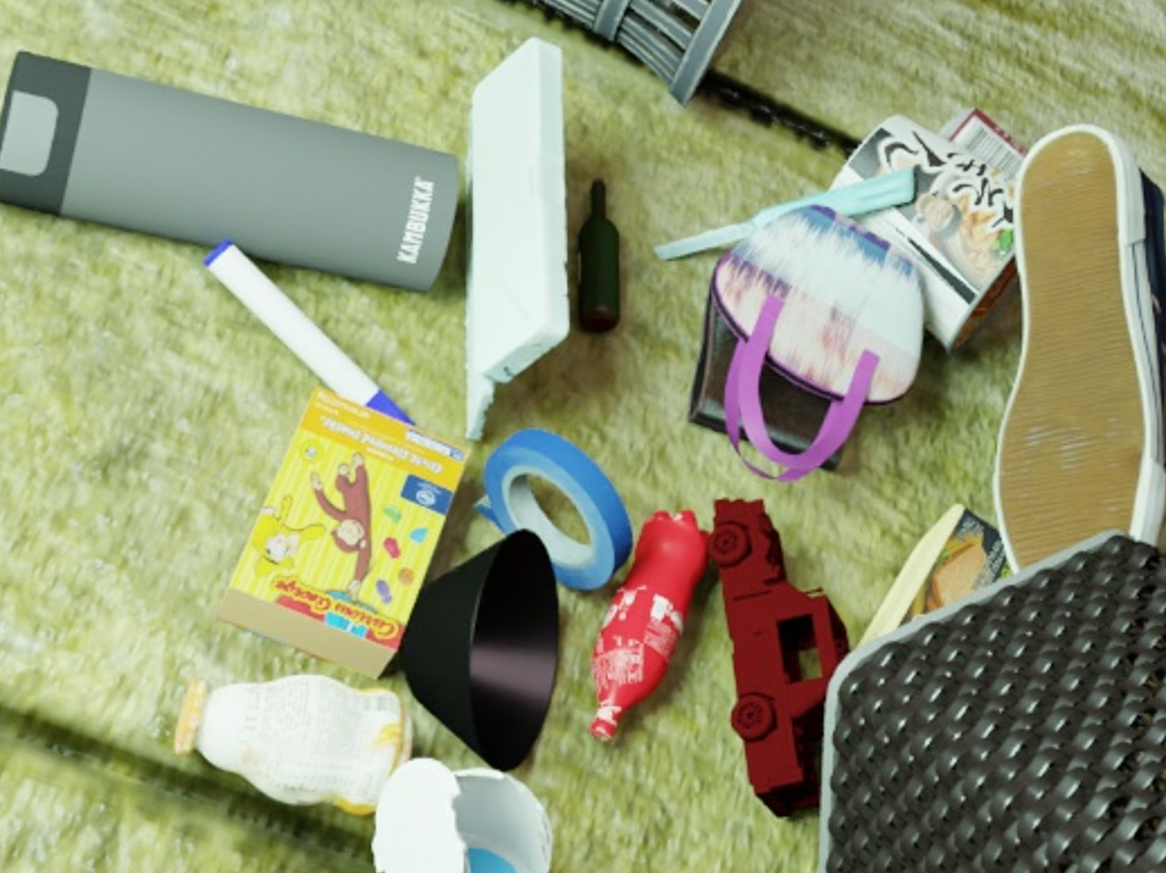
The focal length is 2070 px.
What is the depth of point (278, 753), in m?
0.977
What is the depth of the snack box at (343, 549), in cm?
108.5
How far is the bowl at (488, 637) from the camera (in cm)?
106.2
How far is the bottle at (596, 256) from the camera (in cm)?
125.5
